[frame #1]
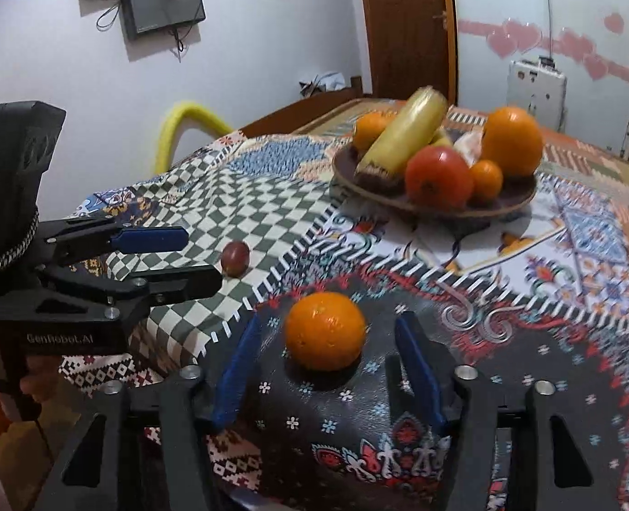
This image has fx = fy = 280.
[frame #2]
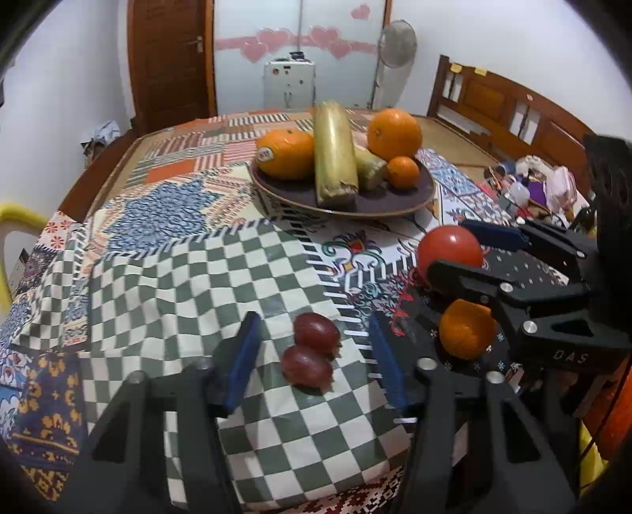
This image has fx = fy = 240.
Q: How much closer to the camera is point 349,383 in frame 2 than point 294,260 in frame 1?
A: 7.6cm
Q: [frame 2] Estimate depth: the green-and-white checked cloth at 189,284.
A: 15.3cm
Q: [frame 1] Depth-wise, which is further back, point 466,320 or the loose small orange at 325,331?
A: point 466,320
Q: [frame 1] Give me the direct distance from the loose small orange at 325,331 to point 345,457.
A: 5.7cm
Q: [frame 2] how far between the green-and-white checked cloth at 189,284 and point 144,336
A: 5.0cm
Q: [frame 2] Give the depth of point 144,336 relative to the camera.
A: 12.1cm
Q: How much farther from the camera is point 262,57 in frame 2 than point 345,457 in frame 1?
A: 134.9cm
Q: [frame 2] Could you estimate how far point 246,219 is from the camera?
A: 20.7cm
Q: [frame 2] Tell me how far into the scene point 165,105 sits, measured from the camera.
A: 182.2cm
